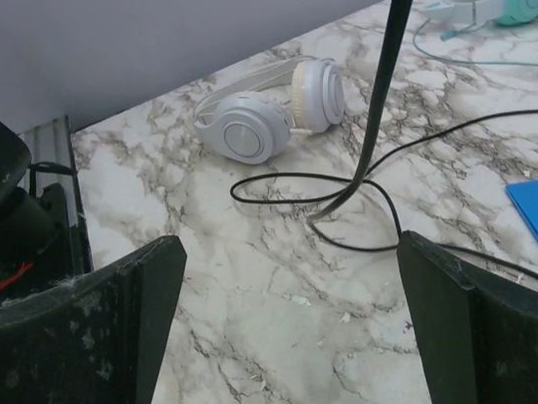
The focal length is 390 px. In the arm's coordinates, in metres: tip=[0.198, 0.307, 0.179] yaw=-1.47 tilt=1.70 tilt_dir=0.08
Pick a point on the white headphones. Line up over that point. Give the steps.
White headphones: at (244, 126)
Where the gripper would land: (336, 403)
Gap right in the image ≈ -0.071 m
Gap up in the image ≈ 0.250 m
Image right, in the arm's axes = (cos(yaw), sin(yaw)) = (cos(-1.47), sin(-1.47)) = (0.101, -0.995)
Image up, in the arm's axes = (-sin(yaw), cos(yaw)) = (0.995, 0.101)
Move = gap right × image right + gap up × image up = -0.071 × (0.101, -0.995) + 0.250 × (0.995, 0.101) = (0.242, 0.096) m
Target = tip + move = (0.198, 0.307) + (0.242, 0.096) = (0.440, 0.403) m
Distance to move = √(0.242² + 0.096²) = 0.260 m
Already lined up (within 0.02 m)? 0.260 ≥ 0.02, so no
